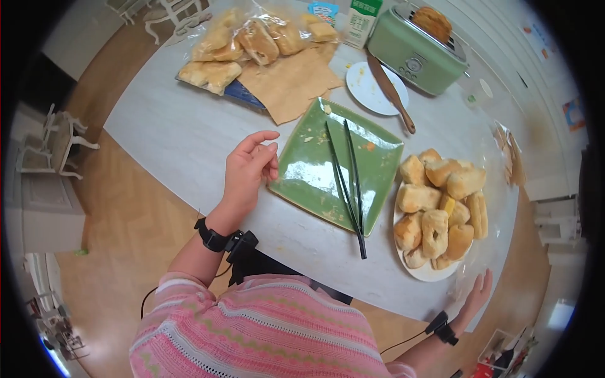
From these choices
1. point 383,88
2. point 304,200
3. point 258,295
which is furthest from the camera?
point 383,88

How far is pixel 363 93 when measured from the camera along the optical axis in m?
0.419

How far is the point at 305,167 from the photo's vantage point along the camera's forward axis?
0.386m

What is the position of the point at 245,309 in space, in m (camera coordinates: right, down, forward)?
(-0.066, 0.137, 0.193)

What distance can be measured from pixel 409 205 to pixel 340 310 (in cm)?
22.6

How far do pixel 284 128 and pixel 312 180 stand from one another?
0.428ft

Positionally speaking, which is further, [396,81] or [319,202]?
[396,81]

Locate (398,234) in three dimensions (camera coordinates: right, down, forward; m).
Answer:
(0.190, 0.079, 0.334)

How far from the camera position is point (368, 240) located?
0.387 metres

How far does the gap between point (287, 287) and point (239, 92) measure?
0.414 metres

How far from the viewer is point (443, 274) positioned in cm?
36.3

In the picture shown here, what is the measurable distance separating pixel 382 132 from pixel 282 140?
0.224 metres

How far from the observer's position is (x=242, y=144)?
0.906 ft

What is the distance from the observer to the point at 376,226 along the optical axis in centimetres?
38.9

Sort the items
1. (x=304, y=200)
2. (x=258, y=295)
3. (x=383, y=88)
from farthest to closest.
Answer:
(x=383, y=88), (x=304, y=200), (x=258, y=295)

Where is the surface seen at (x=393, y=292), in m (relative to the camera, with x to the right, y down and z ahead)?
(0.219, 0.232, 0.373)

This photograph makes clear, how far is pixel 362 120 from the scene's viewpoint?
0.396 metres

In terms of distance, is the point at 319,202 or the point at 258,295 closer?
the point at 258,295

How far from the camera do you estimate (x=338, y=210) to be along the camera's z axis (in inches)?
14.79

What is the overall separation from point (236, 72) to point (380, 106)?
363 mm

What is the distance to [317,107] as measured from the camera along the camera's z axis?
39.3cm

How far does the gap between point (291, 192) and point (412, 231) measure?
24.9 cm
